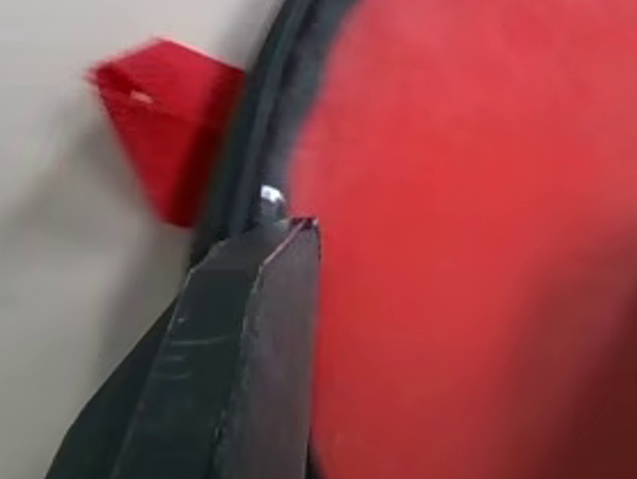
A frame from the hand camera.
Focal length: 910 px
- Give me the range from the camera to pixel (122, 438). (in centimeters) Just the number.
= 6.9
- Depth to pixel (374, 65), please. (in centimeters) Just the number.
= 11.9
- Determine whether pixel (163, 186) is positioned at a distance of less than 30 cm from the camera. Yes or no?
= Yes
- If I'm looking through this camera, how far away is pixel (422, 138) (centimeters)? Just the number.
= 11.6
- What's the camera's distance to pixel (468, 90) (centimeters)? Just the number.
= 11.9
